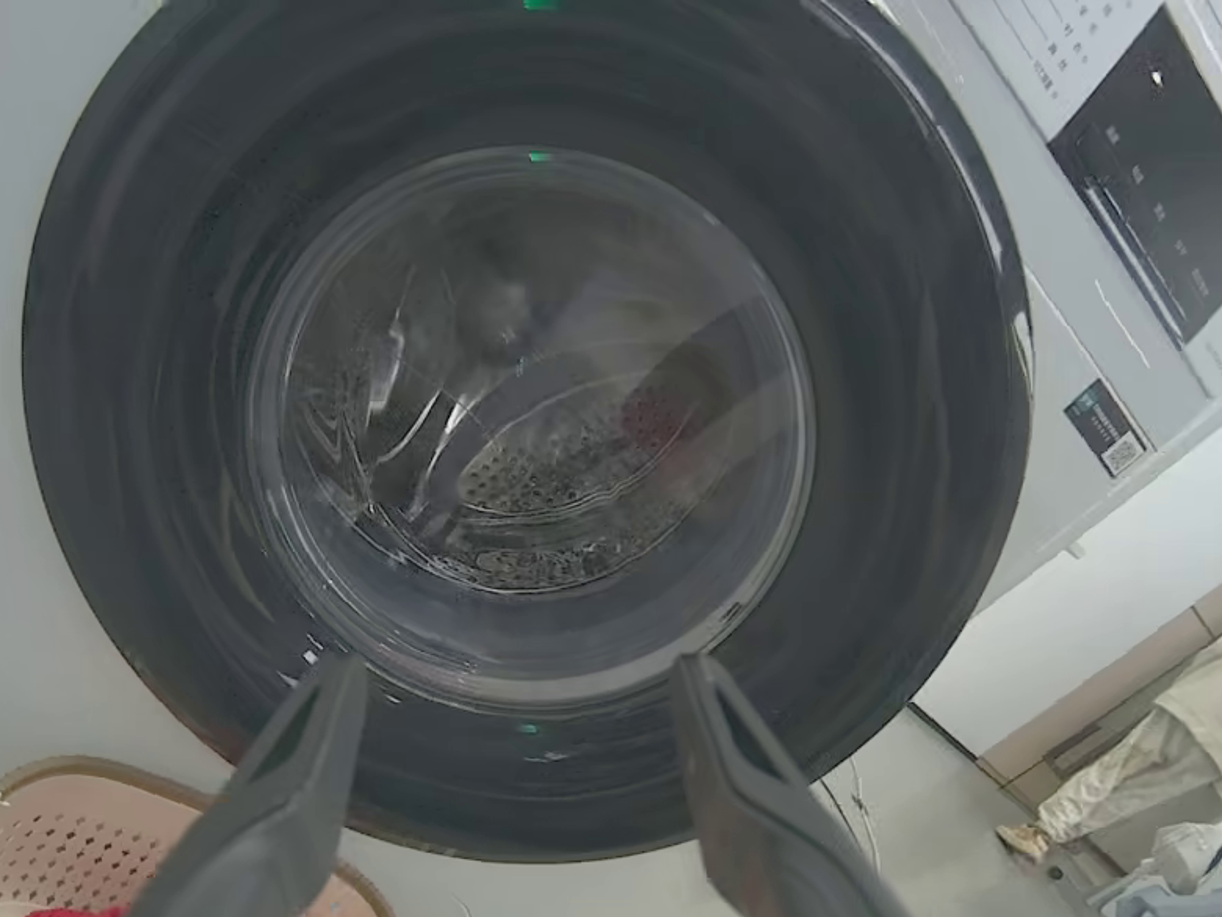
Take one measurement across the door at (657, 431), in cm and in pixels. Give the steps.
True size ~ 44.3 cm
Opposite edges: (28, 431), (1026, 431)
Size in pixels = 1026 - 28 = 998 px
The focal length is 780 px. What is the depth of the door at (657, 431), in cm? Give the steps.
Depth = focal length * true size / size in pixels = 780 * 44.3 / 998 = 34.6 cm
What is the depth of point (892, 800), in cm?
211.6
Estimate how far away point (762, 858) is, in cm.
7.1
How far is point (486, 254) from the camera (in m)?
0.38
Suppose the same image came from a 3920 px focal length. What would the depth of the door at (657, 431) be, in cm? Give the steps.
Depth = focal length * true size / size in pixels = 3920 * 44.3 / 998 = 174.0 cm
